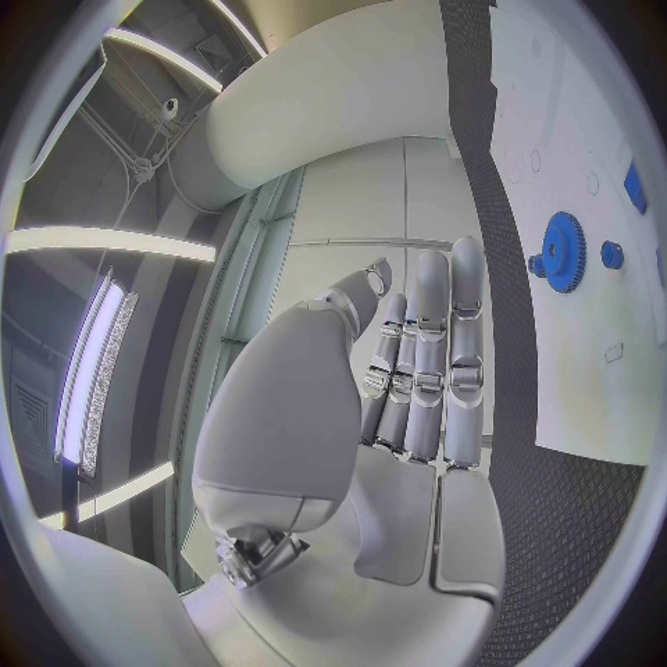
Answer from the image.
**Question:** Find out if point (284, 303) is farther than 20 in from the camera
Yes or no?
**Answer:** yes

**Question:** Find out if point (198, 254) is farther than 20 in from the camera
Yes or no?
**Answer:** yes

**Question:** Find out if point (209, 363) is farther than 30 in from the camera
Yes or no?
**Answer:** yes

